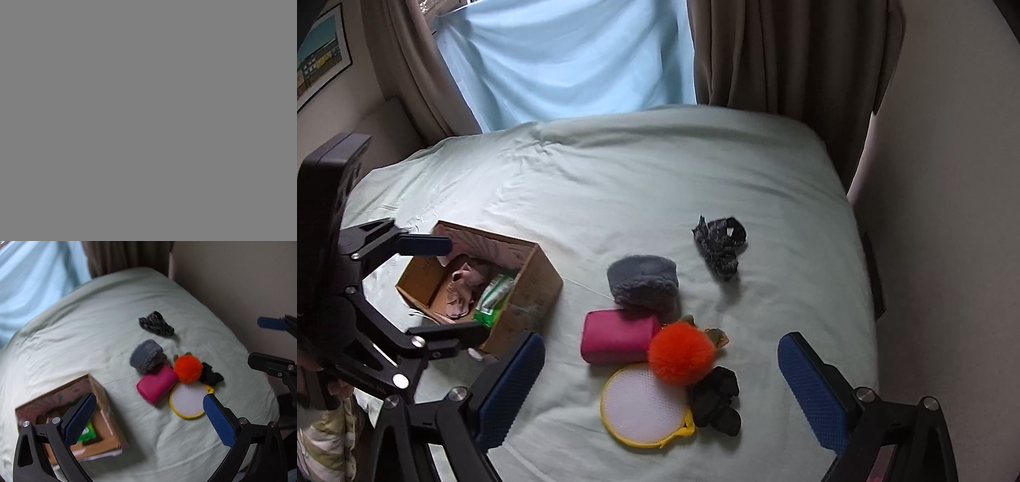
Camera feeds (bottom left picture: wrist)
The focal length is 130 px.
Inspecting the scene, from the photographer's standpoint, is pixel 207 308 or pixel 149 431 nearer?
pixel 149 431

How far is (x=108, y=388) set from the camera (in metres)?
0.328

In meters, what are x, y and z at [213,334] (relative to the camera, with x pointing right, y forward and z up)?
(0.231, 0.401, 0.095)

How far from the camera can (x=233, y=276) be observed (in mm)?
379

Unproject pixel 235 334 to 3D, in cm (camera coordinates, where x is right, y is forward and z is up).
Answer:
(45.5, 53.7, 14.1)

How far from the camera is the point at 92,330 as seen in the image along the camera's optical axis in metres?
0.422

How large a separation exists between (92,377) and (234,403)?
383 millimetres

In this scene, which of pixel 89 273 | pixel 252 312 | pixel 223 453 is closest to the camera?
pixel 223 453

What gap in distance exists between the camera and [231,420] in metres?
0.065

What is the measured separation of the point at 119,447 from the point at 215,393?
0.899 ft

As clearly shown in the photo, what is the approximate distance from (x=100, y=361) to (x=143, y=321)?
189 millimetres

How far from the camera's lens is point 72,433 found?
2.52 inches

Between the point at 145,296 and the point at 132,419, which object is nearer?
the point at 132,419

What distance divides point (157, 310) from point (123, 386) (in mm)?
310

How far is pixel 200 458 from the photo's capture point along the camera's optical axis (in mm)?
231

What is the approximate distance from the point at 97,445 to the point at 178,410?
21.1 centimetres

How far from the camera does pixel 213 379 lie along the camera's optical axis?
0.293 m

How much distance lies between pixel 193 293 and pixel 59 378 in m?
0.812

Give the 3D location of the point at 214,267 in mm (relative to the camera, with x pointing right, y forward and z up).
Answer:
(324, 437, 464)

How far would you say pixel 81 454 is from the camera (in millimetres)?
183

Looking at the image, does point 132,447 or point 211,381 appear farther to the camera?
point 211,381

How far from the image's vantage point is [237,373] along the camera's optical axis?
0.333 meters

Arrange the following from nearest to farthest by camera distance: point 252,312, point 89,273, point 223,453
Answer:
point 223,453
point 252,312
point 89,273
